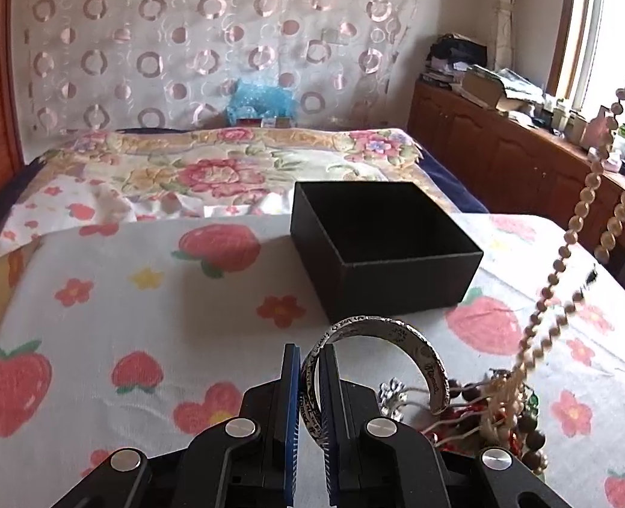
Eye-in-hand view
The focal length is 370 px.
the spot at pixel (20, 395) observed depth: 0.18 m
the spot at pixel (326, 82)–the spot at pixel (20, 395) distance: 2.14 m
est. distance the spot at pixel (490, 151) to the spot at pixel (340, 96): 0.93 m
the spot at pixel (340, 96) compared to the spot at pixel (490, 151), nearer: the spot at pixel (490, 151)
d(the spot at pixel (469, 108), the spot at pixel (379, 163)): 0.85 m
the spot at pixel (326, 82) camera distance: 2.00 m
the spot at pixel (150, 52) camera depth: 1.62 m
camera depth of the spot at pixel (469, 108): 1.74 m
